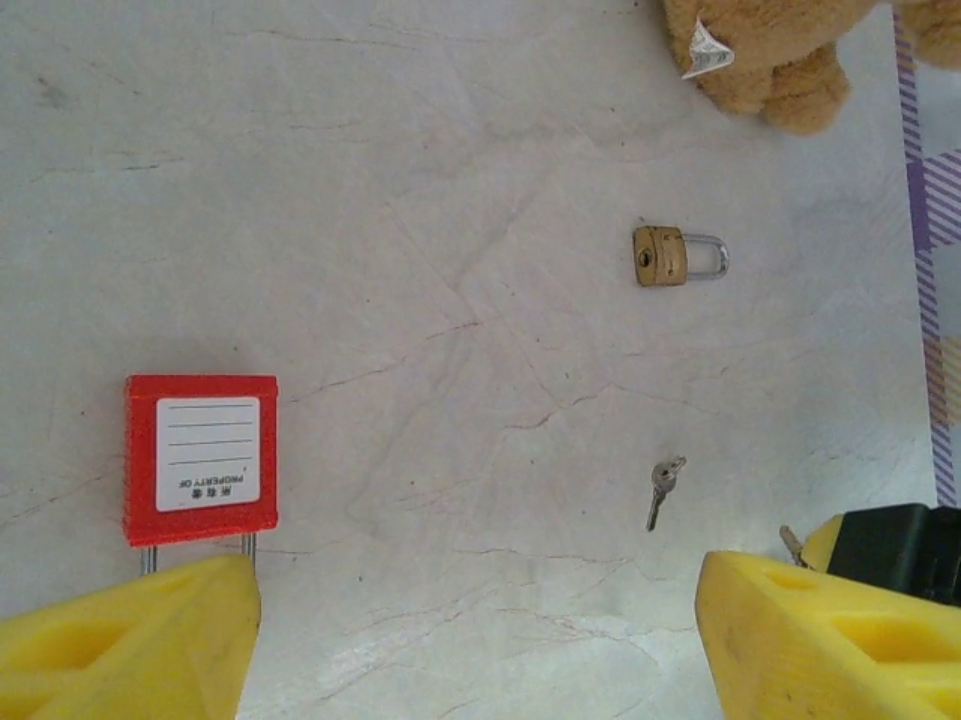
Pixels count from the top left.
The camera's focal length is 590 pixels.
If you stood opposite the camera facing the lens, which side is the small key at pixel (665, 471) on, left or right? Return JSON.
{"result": "left"}
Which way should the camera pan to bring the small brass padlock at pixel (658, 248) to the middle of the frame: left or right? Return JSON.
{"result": "right"}
